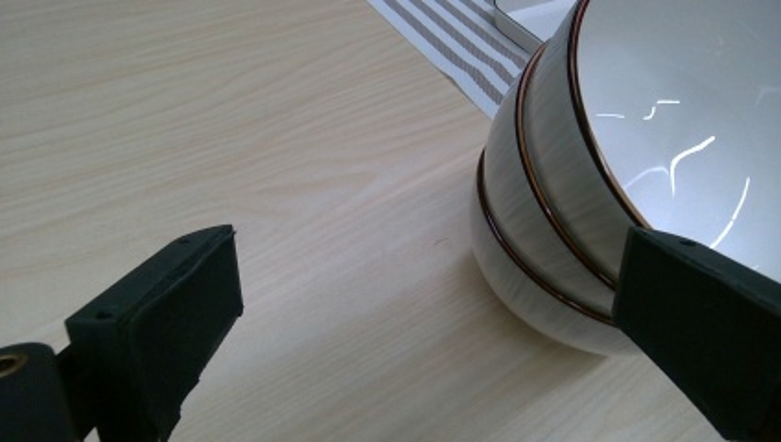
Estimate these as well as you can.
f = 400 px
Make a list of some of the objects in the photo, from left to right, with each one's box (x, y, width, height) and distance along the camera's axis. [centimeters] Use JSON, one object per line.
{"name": "striped cloth placemat", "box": [368, 0, 161, 118], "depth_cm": 34.0}
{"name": "white ceramic bowl", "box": [473, 0, 308, 354], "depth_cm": 15.1}

